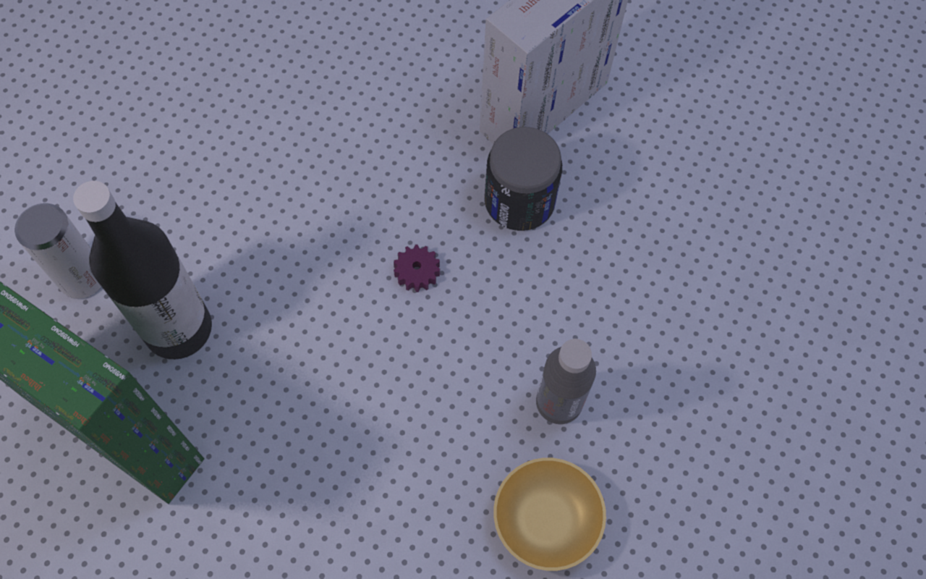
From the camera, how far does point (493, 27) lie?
1047 mm

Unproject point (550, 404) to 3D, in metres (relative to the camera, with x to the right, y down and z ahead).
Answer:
(0.090, 0.117, 1.050)

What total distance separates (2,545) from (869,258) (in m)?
0.990

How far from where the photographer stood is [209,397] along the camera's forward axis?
1.106m

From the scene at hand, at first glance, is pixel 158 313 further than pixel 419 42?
No

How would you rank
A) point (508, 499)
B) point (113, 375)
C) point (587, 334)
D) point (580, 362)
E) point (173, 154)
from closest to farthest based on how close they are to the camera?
point (113, 375) → point (580, 362) → point (508, 499) → point (587, 334) → point (173, 154)

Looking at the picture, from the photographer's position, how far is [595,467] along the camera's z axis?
108.3 centimetres

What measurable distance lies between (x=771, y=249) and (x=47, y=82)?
2.929 feet

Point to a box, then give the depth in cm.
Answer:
(545, 61), 107.8 cm

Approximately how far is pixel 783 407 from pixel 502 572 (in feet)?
1.156

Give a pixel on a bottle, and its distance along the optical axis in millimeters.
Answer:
(566, 382), 992 millimeters

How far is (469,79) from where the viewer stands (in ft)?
4.177

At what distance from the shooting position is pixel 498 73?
1.105 metres

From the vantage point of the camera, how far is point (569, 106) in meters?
1.232

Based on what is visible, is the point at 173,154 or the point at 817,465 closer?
the point at 817,465

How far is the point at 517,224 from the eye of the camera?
3.836 ft

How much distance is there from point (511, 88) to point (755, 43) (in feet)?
1.265

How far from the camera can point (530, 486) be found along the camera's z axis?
106.6cm

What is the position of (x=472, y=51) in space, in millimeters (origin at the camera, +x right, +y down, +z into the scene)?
(12, -298, 1290)
